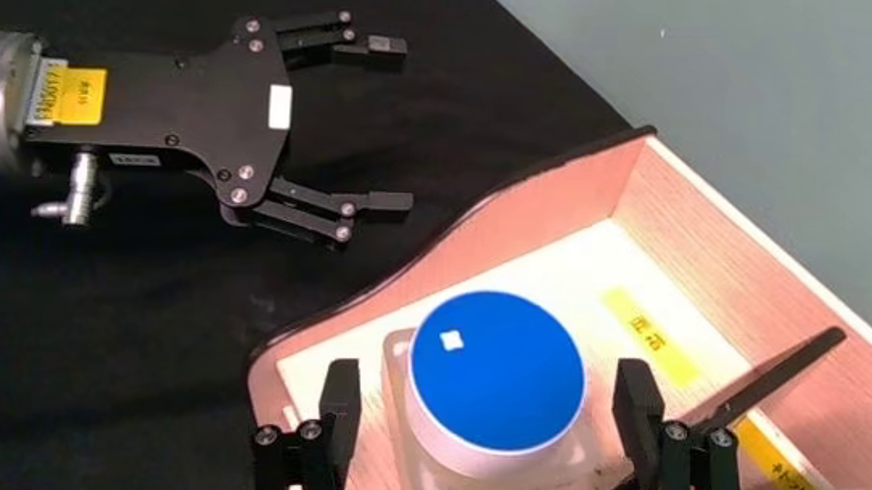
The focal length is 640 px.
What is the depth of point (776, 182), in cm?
42.1
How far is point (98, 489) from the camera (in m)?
0.276
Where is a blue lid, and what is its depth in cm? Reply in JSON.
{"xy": [497, 370], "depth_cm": 18.6}
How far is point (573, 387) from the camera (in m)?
0.184
